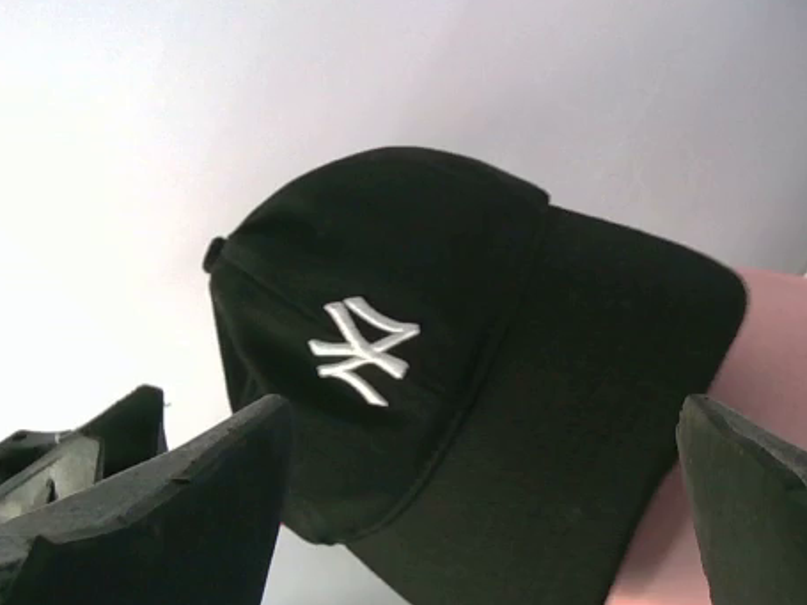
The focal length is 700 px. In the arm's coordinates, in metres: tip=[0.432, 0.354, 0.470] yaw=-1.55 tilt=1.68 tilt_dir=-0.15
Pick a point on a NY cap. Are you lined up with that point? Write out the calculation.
NY cap: at (485, 355)
Going straight down, the gripper lands: right of the picture
Gap right in the picture ≈ -0.034 m
Gap up in the picture ≈ 0.063 m
Picture right, in the arm's axes = (cos(yaw), sin(yaw)) = (cos(-1.55), sin(-1.55)) = (0.021, -1.000)
Picture up, in the arm's axes = (-sin(yaw), cos(yaw)) = (1.000, 0.021)
Move = gap right · picture right + gap up · picture up = -0.034 · (0.021, -1.000) + 0.063 · (1.000, 0.021) = (0.062, 0.035) m
Goal = tip + move = (0.432, 0.354) + (0.062, 0.035) = (0.494, 0.389) m
Distance to move = √(0.062² + 0.035²) = 0.071 m
Lined up (within 0.02 m)? 0.071 ≥ 0.02, so no
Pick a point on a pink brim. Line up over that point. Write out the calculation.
Pink brim: at (797, 373)
Going straight down, the gripper lands: right of the picture
Gap right in the picture ≈ 0.021 m (as if seen from straight overhead; perspective puts the point's pixel left of the landing spot)
Gap up in the picture ≈ 0.054 m
Picture right, in the arm's axes = (cos(yaw), sin(yaw)) = (cos(-1.55), sin(-1.55)) = (0.021, -1.000)
Picture up, in the arm's axes = (-sin(yaw), cos(yaw)) = (1.000, 0.021)
Move = gap right · picture right + gap up · picture up = 0.021 · (0.021, -1.000) + 0.054 · (1.000, 0.021) = (0.054, -0.020) m
Goal = tip + move = (0.432, 0.354) + (0.054, -0.020) = (0.486, 0.334) m
Distance to move = √(0.054² + (-0.020)²) = 0.058 m
Already lined up (within 0.02 m)? 0.058 ≥ 0.02, so no
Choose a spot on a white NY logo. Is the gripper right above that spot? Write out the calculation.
White NY logo: at (359, 352)
Going straight down, the gripper lands: right of the picture
Gap right in the picture ≈ -0.058 m
Gap up in the picture ≈ 0.066 m
Picture right, in the arm's axes = (cos(yaw), sin(yaw)) = (cos(-1.55), sin(-1.55)) = (0.021, -1.000)
Picture up, in the arm's axes = (-sin(yaw), cos(yaw)) = (1.000, 0.021)
Move = gap right · picture right + gap up · picture up = -0.058 · (0.021, -1.000) + 0.066 · (1.000, 0.021) = (0.065, 0.059) m
Goal = tip + move = (0.432, 0.354) + (0.065, 0.059) = (0.497, 0.413) m
Distance to move = √(0.065² + 0.059²) = 0.088 m
Lined up (within 0.02 m)? 0.088 ≥ 0.02, so no
